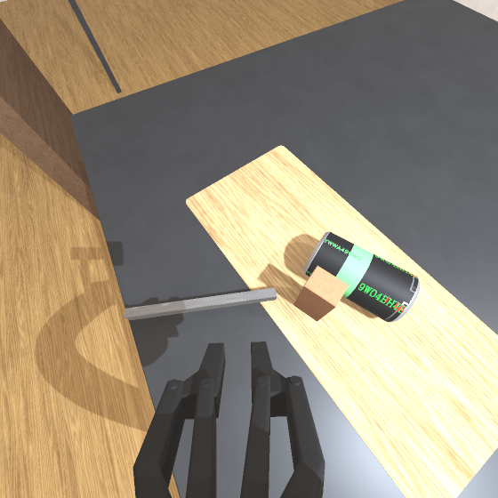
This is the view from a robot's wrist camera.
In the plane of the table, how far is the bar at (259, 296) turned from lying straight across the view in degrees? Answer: 7°
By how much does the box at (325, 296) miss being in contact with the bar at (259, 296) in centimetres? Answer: 2.4 centimeters
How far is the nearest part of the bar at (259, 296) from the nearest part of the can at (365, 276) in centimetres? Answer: 4.4 centimeters
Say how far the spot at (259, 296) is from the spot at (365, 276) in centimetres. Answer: 13.2 centimeters
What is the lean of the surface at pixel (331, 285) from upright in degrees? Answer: 90°
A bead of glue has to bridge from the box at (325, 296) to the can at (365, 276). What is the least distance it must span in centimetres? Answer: 1.0 centimeters
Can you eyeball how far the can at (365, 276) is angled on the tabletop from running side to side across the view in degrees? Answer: 34°
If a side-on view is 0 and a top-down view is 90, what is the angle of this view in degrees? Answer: 64°
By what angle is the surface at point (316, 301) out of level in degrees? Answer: 90°
